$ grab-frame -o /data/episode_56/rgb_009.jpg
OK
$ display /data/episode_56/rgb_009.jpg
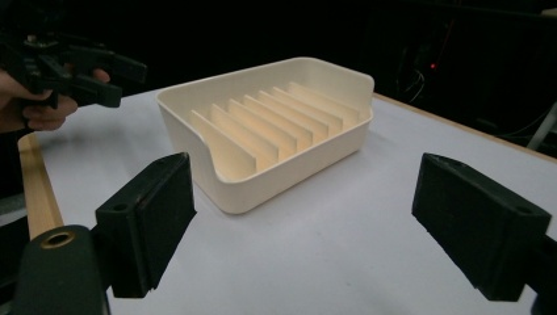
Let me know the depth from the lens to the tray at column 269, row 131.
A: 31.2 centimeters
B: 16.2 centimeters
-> A
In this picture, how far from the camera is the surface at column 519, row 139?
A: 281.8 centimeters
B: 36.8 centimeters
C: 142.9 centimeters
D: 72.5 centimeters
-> C
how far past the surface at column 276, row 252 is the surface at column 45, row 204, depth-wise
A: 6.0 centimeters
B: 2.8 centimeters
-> A
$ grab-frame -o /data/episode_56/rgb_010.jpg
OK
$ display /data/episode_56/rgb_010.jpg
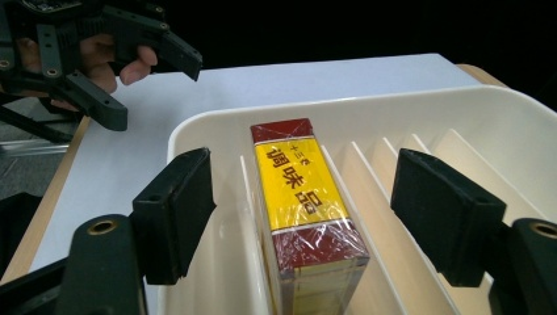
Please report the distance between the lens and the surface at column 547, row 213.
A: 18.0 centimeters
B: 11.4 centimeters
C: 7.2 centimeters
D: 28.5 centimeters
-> A
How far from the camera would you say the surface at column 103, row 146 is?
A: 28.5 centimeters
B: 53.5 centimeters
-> A
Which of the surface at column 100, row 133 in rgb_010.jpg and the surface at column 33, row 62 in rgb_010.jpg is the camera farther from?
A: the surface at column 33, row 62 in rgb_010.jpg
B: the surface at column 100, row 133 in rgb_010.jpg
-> B
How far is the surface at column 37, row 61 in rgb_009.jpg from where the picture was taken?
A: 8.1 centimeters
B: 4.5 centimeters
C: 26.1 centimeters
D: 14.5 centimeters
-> C
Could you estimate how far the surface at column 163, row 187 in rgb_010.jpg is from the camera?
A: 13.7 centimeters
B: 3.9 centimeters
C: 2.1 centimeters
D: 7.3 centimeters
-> D
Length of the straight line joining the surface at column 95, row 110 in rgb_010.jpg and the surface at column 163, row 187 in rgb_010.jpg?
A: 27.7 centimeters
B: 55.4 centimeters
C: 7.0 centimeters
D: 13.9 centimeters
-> D
